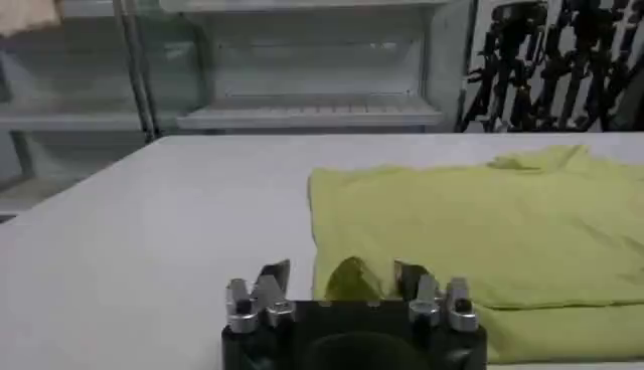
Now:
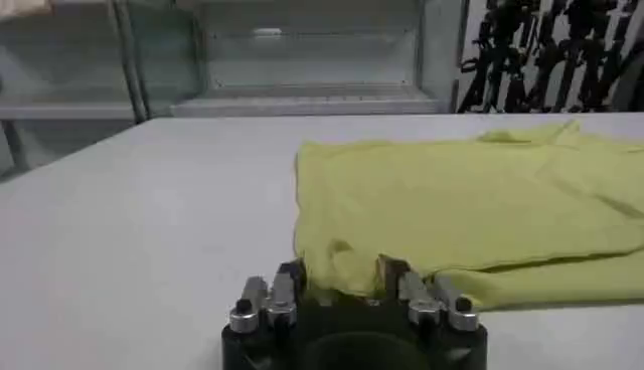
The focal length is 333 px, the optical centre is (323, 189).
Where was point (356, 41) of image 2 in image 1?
[362, 51]
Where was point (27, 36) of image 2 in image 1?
[36, 47]
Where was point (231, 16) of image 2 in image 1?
[238, 26]
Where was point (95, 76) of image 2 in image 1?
[102, 87]
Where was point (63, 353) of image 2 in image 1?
out of view
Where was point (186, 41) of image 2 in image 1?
[193, 52]
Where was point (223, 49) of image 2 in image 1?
[229, 59]
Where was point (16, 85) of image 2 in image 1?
[26, 97]
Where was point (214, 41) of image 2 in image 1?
[220, 51]
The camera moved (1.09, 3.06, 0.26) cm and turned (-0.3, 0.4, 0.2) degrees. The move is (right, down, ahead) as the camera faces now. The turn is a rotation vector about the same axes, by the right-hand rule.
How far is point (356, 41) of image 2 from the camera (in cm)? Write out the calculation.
Same point in image 1: (362, 51)
Lens distortion: small
Without the rotation = (362, 51) rotated by (0.3, -0.4, -0.2) degrees = (359, 49)
Parallax in y = 49 - 41 = 8 px, too small to triangulate
Estimated depth: about 136.5 cm
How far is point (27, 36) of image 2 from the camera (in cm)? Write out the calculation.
Same point in image 1: (36, 47)
Lens distortion: small
Without the rotation = (36, 47) rotated by (0.3, -0.4, -0.2) degrees = (31, 45)
Parallax in y = 45 - 36 = 9 px, too small to triangulate
Estimated depth: about 138.6 cm
